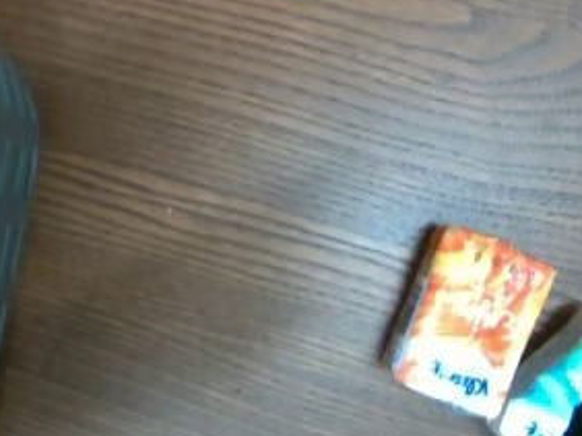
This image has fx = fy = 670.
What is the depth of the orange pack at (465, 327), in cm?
30.5
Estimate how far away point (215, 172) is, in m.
0.333
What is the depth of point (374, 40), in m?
0.331
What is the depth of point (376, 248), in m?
0.330
